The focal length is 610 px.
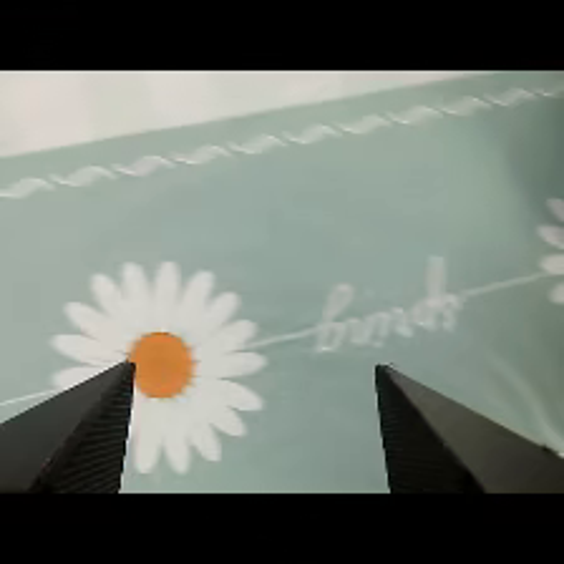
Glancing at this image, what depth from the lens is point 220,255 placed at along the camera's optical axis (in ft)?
1.170

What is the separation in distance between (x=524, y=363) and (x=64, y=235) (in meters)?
0.295

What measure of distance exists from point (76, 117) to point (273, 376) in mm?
188

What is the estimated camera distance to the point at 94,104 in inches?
13.60

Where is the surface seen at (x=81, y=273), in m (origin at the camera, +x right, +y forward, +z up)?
(-0.102, 0.342, 0.011)

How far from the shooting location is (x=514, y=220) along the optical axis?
1.289ft

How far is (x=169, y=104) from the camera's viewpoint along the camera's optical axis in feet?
1.161

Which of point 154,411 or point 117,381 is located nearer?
point 117,381

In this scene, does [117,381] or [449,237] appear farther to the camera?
[449,237]

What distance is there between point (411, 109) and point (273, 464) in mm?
236

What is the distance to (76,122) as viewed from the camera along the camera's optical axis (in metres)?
0.344

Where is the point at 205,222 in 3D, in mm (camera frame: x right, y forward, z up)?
(-34, 356, 41)

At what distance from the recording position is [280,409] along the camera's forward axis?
359mm

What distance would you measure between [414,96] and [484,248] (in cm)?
10.6

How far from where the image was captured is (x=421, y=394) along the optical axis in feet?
0.338

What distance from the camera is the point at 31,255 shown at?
337 millimetres

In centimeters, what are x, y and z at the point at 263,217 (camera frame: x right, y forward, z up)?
(0.0, 36.2, 4.4)

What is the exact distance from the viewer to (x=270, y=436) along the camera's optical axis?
357mm

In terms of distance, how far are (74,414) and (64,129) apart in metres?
0.286

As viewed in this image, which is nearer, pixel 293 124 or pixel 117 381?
pixel 117 381

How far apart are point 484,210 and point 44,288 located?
275mm
